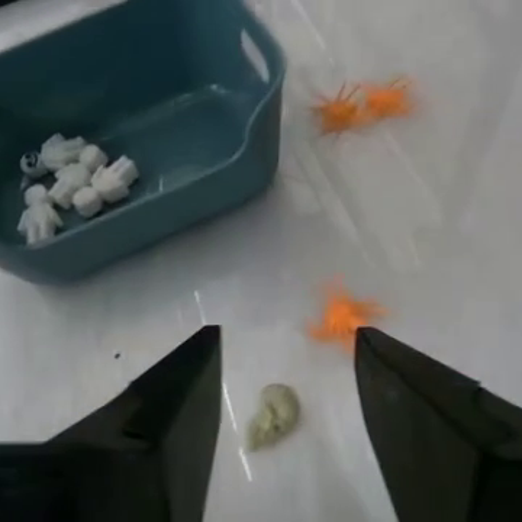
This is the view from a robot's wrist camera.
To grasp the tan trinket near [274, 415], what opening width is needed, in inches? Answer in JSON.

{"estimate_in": 0.6}

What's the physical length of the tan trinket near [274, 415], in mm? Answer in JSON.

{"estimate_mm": 24}

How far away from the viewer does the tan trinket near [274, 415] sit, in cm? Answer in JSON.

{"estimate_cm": 16.5}

